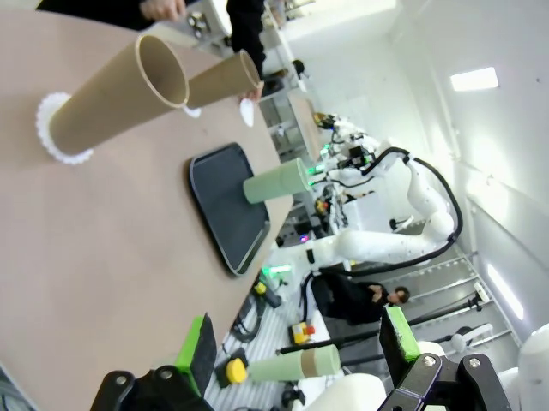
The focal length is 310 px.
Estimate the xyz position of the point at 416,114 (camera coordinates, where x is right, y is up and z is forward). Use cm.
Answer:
(238.4, 160.5, 470.1)

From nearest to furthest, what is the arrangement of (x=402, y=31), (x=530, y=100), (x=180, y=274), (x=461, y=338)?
(x=180, y=274), (x=461, y=338), (x=530, y=100), (x=402, y=31)

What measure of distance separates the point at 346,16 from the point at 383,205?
236.0 cm

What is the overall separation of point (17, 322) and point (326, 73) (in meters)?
5.364

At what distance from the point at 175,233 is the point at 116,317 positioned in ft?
0.628

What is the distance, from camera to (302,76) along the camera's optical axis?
10.771 feet

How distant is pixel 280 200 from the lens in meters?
1.121

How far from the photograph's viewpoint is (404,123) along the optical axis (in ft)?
15.808

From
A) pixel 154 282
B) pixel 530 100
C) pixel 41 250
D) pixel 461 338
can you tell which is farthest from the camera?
pixel 530 100

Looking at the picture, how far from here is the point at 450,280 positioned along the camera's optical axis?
3.854 meters

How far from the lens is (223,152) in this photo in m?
0.754

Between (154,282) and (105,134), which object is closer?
(105,134)

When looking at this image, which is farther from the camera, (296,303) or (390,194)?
(390,194)

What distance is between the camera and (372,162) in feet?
3.897

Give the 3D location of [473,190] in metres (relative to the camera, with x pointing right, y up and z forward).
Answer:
(2.502, 0.247, 3.361)

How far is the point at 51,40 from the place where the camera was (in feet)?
1.002

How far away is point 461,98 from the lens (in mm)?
2965

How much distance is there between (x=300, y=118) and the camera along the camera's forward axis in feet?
7.994

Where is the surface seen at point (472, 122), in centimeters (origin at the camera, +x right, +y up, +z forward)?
(223.5, 99.5, 293.9)

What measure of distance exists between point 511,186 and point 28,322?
11.331 ft

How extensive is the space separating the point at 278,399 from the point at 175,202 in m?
0.783

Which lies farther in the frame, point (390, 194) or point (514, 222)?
point (390, 194)

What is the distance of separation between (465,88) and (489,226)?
1673 millimetres
